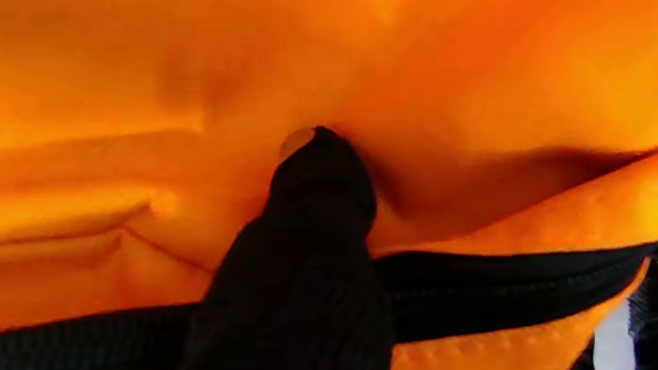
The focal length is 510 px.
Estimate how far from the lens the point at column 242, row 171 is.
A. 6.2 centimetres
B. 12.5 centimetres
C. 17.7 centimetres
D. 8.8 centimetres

B.

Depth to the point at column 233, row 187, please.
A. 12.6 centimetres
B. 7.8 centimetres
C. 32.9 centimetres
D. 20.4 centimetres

A.

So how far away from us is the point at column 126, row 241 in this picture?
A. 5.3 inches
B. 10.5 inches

A.

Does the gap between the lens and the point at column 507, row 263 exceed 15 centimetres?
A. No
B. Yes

A.

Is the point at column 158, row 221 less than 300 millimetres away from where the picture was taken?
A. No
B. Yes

B.

